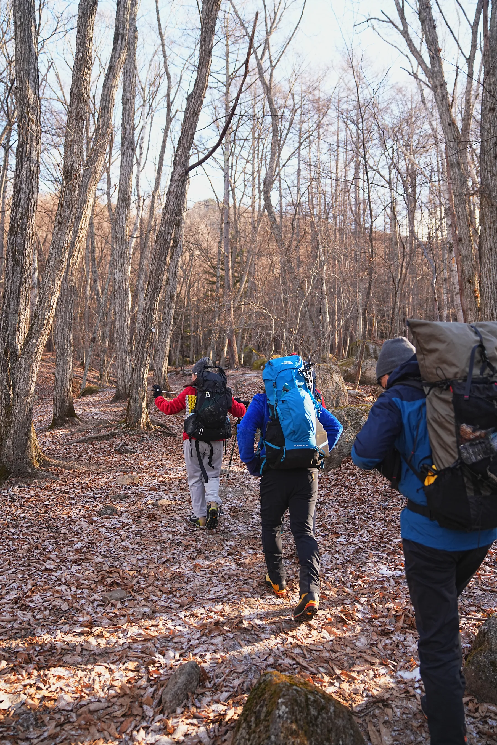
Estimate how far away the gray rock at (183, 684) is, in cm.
283.8
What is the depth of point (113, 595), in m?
3.998
